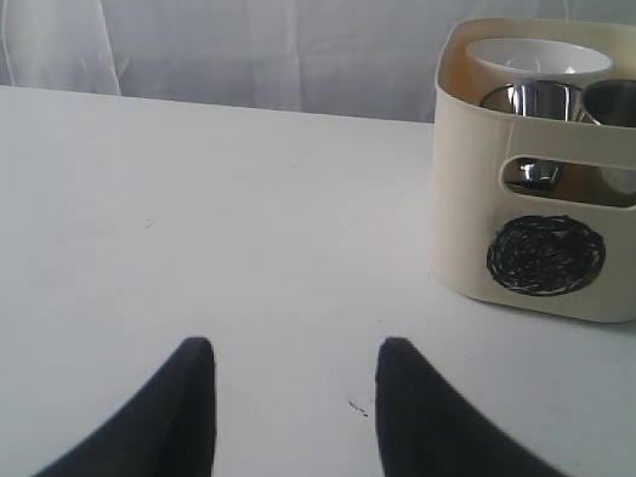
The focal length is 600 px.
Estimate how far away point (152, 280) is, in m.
0.477
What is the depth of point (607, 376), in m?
0.390
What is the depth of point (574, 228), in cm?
40.4
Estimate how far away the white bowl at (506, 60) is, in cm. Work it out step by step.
True size ~ 13.0 cm
Opposite edges: (472, 68), (607, 56)
Apparent size = sqrt((607 - 472)**2 + (68 - 56)**2) = 136 px
Depth = focal length * true size / apparent size = 600 * 13.0 / 136 = 57.4 cm
